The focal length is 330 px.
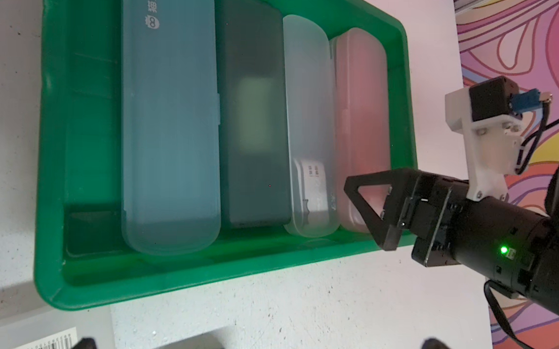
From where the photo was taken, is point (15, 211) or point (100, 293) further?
point (15, 211)

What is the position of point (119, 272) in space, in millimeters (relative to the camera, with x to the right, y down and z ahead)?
(-94, 53, 185)

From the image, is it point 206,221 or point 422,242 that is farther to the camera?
point 422,242

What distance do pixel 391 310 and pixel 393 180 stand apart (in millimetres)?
219

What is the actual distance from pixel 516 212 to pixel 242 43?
251mm

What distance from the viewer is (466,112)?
28.9 cm

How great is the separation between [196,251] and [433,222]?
0.189 meters

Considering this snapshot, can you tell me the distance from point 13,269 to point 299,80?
27.8 cm

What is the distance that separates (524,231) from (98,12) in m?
0.343

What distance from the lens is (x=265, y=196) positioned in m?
0.286

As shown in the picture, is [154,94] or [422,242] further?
[422,242]

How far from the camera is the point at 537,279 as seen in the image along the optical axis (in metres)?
0.236

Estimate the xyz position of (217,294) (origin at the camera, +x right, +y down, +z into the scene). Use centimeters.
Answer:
(-5.4, 9.5, 27.7)

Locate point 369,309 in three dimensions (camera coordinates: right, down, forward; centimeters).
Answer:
(10.7, 15.4, 40.8)

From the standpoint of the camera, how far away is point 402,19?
540 mm

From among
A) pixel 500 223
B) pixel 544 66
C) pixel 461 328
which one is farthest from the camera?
pixel 544 66

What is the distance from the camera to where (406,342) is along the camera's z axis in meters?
0.454

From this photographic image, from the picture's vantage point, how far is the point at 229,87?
0.277 m

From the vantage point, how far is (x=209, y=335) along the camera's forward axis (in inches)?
10.55

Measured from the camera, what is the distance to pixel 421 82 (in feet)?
1.841

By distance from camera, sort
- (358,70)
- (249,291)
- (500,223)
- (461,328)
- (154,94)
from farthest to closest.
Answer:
(461,328) > (358,70) > (249,291) > (500,223) > (154,94)

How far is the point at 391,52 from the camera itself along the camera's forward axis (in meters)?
0.415

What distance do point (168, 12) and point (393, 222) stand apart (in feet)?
0.806
